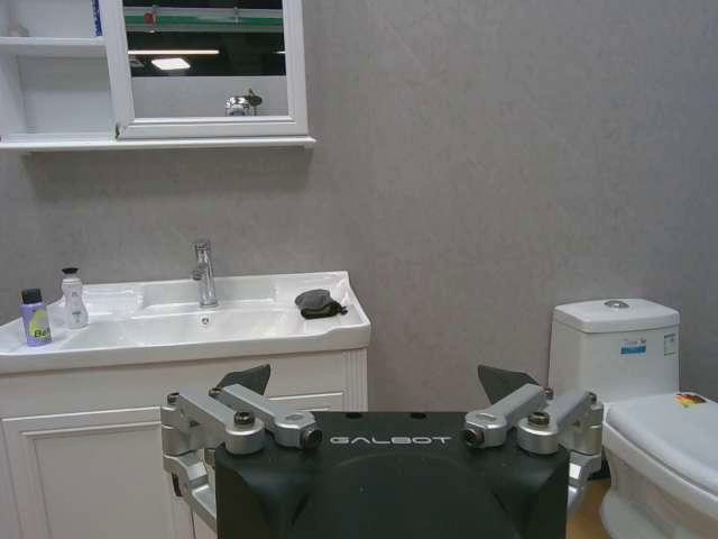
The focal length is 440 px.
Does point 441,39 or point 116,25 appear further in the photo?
point 441,39

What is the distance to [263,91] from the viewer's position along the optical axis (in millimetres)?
1154

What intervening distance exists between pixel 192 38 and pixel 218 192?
1.296 feet

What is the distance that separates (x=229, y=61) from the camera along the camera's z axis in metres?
1.126

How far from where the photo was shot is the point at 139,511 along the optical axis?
36.01 inches

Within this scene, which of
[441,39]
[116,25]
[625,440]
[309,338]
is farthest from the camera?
[441,39]

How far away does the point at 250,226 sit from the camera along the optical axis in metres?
1.287

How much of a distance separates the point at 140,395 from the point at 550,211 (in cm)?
125.3

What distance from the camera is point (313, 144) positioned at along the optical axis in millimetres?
1160

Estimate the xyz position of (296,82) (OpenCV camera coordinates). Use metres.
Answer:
(-0.146, -0.490, 1.125)

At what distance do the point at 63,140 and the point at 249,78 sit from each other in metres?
0.490

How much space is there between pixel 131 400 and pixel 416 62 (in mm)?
1136

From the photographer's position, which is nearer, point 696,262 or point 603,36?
point 603,36

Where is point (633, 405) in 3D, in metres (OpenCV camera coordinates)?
(0.807, 0.383, 1.254)

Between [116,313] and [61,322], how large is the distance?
131 millimetres

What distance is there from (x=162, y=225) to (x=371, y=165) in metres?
0.631

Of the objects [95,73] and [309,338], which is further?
[95,73]

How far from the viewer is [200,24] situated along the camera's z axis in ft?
3.591

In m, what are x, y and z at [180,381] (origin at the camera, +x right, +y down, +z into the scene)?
(-0.345, 0.215, 0.870)

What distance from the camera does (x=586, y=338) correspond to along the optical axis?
4.237ft

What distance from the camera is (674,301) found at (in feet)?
4.907

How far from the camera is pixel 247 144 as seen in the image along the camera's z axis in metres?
1.134

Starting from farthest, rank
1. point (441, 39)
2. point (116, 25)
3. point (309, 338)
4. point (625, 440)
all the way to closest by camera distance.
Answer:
point (441, 39), point (625, 440), point (116, 25), point (309, 338)
